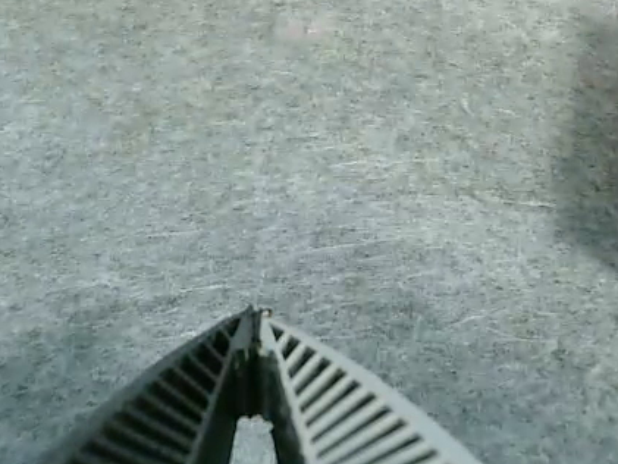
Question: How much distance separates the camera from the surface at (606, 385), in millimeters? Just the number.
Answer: 213

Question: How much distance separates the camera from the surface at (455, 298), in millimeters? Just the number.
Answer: 230

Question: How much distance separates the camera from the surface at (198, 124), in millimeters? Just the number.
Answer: 277

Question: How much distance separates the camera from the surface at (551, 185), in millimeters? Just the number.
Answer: 267

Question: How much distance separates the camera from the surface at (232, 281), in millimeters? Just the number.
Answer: 229

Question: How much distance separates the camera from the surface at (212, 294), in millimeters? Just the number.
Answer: 225

